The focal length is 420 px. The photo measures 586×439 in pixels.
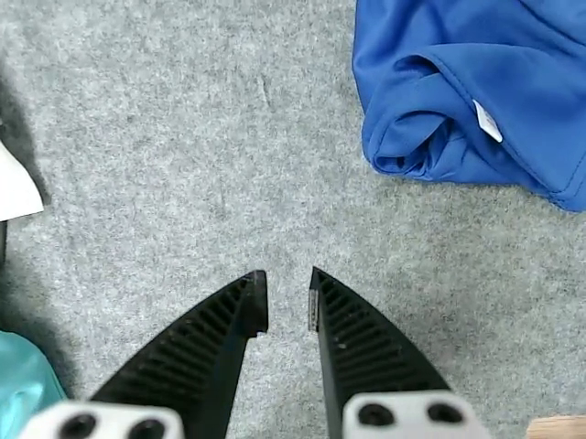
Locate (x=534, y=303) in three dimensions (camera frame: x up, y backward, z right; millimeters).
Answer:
(-55, -262, 157)

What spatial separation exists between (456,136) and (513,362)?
0.519ft

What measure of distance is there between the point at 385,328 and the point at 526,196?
0.190m

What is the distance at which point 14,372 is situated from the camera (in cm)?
23.3

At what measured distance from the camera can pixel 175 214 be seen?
0.805 ft

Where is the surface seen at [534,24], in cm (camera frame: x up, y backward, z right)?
(9.9, -21.5, 13.0)

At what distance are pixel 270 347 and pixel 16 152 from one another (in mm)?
189

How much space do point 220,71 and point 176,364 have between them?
0.177m

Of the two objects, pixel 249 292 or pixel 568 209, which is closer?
pixel 249 292

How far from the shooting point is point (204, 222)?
0.247m

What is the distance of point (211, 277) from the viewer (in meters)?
0.255

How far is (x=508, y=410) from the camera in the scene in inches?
10.98

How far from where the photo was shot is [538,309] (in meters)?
0.262

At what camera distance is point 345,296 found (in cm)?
11.6

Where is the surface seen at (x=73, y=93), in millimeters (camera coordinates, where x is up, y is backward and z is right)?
(67, -229, -114)

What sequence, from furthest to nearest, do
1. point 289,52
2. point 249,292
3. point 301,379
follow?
point 301,379 → point 289,52 → point 249,292

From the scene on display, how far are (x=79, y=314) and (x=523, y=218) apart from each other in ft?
0.905

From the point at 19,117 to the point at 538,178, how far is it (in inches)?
11.20

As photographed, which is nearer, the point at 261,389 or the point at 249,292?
the point at 249,292

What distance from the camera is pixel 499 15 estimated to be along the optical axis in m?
0.216

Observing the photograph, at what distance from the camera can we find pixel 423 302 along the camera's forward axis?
0.856 feet

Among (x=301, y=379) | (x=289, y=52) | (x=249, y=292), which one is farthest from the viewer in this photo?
(x=301, y=379)
